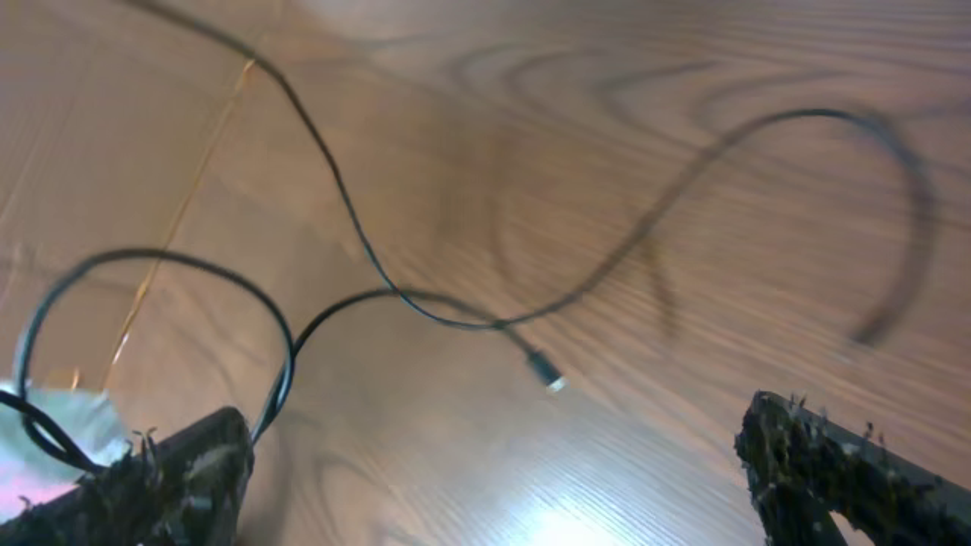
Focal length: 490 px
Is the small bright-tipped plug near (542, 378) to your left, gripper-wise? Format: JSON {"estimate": false}
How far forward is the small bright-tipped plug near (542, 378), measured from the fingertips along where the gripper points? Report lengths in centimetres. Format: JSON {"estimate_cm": 26.7}
